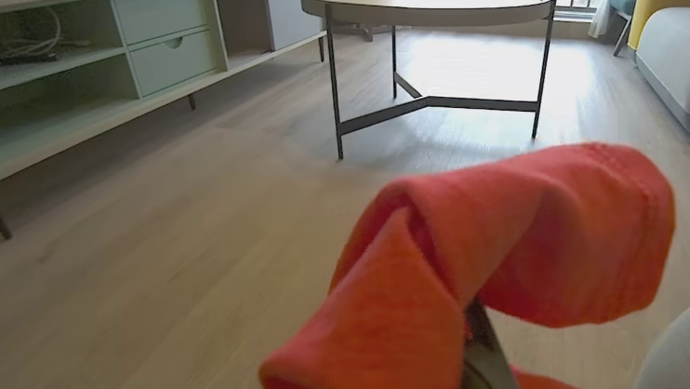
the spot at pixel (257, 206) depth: 1.278 metres
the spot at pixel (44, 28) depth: 1.428 metres
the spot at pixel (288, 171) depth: 1.440 metres
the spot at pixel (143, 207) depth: 1.329 metres
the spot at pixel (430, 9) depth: 1.153 metres
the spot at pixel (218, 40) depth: 1.805 metres
